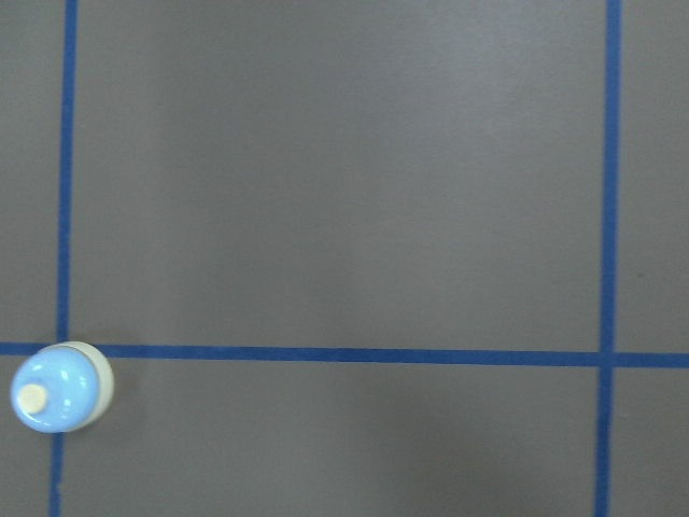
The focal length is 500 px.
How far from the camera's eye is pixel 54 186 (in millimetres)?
382

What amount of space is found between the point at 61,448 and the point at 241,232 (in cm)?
21.5

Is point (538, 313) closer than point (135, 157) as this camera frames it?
Yes

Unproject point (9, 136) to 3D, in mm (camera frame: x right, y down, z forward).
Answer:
(-262, -94, 387)

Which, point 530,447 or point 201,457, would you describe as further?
point 201,457

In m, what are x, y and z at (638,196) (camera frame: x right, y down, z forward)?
(0.202, -0.041, 0.341)

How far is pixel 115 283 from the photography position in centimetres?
37.5

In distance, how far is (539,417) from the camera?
34.2cm

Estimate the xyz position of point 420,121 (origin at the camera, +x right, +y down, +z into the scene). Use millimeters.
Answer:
(54, -97, 355)

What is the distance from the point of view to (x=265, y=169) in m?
0.366

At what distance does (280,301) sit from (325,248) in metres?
0.051

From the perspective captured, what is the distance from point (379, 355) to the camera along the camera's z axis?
353 mm

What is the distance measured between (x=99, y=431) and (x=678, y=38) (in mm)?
502

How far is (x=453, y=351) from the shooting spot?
1.142ft

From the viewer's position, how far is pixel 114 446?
0.372 meters

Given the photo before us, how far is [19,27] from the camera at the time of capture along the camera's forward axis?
1.272ft

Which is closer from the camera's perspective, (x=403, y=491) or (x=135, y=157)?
(x=403, y=491)

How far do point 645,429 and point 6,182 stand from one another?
502mm

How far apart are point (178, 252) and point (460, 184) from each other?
212mm

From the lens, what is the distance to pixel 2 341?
38.3 cm

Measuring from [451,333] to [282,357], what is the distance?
122 millimetres
